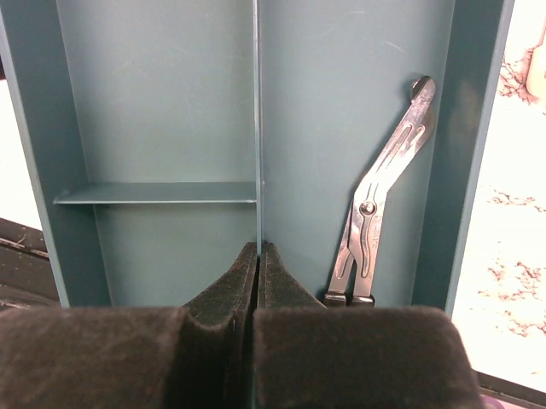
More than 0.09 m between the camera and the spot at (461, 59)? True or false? true
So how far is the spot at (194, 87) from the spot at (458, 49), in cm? roughly 9.8 cm
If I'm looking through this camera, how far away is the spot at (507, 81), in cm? I'd estimate 35.4 cm.
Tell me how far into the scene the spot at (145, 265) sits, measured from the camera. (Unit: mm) Looks like 150 mm.
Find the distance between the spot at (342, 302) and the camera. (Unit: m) Looks like 0.161 m.
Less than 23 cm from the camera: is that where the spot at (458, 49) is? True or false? true
